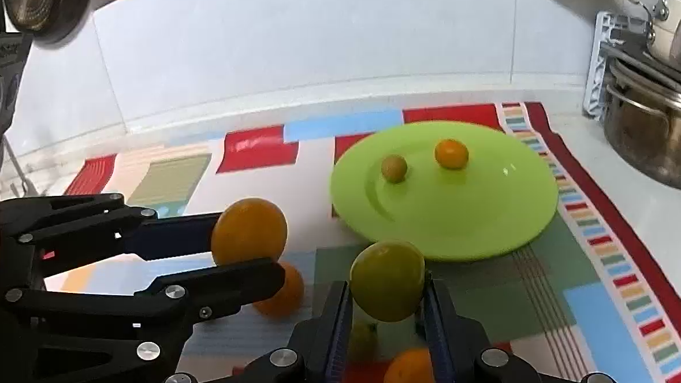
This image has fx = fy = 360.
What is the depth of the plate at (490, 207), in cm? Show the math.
Actual size ≈ 21.1 cm
Edges: (330, 191), (557, 191)
Size in pixels = 557 − 330 = 227 px
Depth = focal length × actual size / size in pixels = 360 × 21.1 / 227 = 33.5 cm
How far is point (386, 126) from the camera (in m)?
0.44
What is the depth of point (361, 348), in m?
0.20
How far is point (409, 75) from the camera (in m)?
0.45
